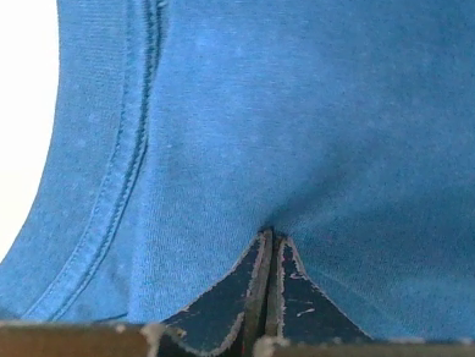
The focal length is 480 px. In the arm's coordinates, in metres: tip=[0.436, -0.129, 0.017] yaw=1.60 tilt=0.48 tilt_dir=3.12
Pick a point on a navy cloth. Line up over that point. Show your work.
Navy cloth: at (430, 86)
Spot straight below the gripper: (274, 247)
Error right in the picture ≈ 0.042 m
Error up in the picture ≈ 0.051 m
Picture right, in the arm's axes = (cos(yaw), sin(yaw)) = (cos(1.60), sin(1.60)) = (-0.029, 1.000)
Picture up, in the arm's axes = (-sin(yaw), cos(yaw)) = (-1.000, -0.029)
Move = error right · picture right + error up · picture up = 0.042 · (-0.029, 1.000) + 0.051 · (-1.000, -0.029) = (-0.052, 0.041) m
New position = tip + move = (0.436, -0.129) + (-0.052, 0.041) = (0.384, -0.088) m
Length of the move = √((-0.052)² + 0.041²) = 0.066 m
Already lined up (within 0.02 m)? 0.066 ≥ 0.02, so no
